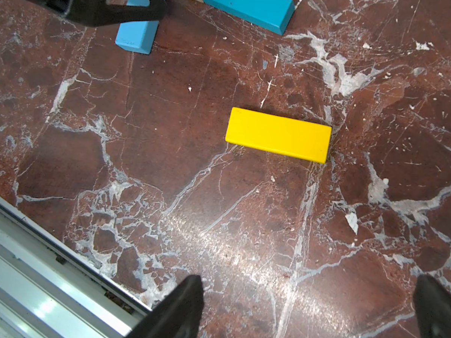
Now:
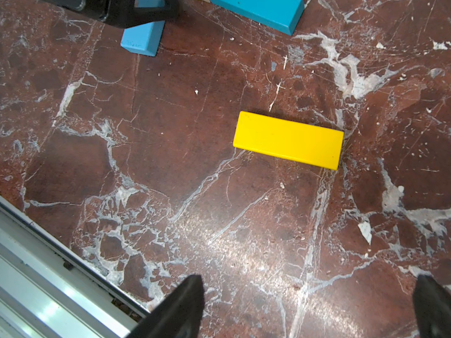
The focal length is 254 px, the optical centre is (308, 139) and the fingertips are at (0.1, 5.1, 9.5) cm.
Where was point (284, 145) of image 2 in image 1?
[276, 140]
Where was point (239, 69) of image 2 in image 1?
[231, 67]
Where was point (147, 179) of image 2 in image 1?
[141, 174]
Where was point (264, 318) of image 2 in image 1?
[255, 307]
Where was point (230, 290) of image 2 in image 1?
[222, 280]
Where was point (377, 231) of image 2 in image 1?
[363, 221]
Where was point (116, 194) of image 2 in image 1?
[109, 188]
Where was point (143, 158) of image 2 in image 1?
[137, 153]
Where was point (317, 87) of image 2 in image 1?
[306, 84]
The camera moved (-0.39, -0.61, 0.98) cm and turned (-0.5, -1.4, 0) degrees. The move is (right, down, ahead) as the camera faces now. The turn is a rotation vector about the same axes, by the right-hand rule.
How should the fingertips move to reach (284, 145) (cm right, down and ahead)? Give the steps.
Match in image 1: (276, 140)
Lens distortion: small
With the camera's turn undone = (276, 140) rotated by (0.5, 1.4, 0) degrees = (282, 138)
Parallax in y = 138 - 145 = -7 px, too small to triangulate
Depth by eye ≈ 21.1 cm
Right of the camera = (x - centre x) · depth / focal length = (284 - 308) · 21.1 / 254 = -2.0 cm
Down from the camera = (y - centre y) · depth / focal length = (145 - 139) · 21.1 / 254 = 0.5 cm
From the fingertips = (right, down, depth) - fingertips = (-2.0, 0.5, 21.1) - (0.1, 5.1, 9.5) = (-2.1, -4.6, 11.6) cm
Between the fingers? no
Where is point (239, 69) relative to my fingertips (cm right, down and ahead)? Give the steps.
Match in image 1: (231, 67)
Lens distortion: small
With the camera's turn undone = (231, 67) rotated by (0.5, 1.4, 0) degrees = (238, 65)
Parallax in y = 65 - 69 = -4 px, too small to triangulate
Depth by eye ≈ 24.2 cm
Right of the camera ≈ -6.6 cm
Down from the camera ≈ -6.2 cm
From the fingertips = (right, down, depth) - fingertips = (-6.6, -6.2, 24.2) - (0.1, 5.1, 9.5) = (-6.7, -11.3, 14.7) cm
Between the fingers? no
